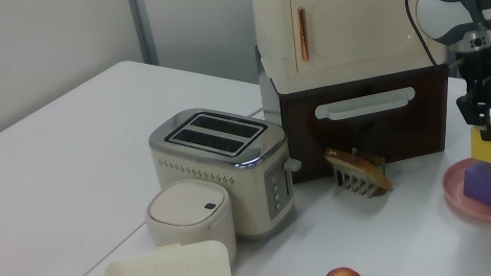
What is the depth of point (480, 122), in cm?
111.7
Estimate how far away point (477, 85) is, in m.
1.105
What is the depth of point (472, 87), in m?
1.111
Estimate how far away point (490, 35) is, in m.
1.060
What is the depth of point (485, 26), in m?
0.870
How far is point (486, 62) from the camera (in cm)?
108.0
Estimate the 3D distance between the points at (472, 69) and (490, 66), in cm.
3.0
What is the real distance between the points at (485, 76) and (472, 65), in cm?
3.0
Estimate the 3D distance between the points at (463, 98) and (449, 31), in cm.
20.0
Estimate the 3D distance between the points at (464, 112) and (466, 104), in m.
0.025
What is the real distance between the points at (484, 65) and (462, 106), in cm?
7.9
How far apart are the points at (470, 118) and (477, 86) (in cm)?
6.2
